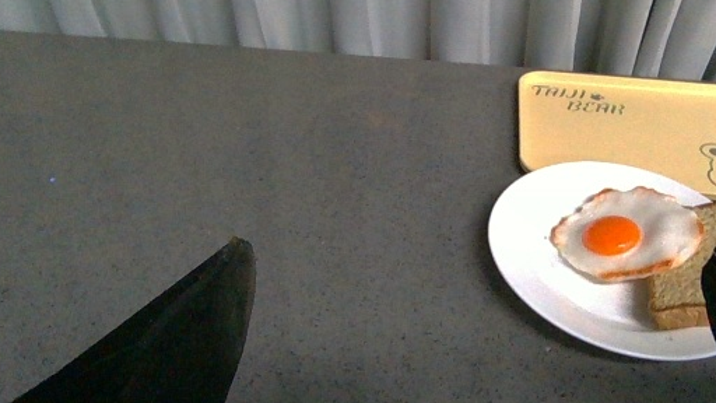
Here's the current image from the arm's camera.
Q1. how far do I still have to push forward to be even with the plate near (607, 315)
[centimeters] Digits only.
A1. 19.7

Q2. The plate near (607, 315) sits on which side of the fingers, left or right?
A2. right

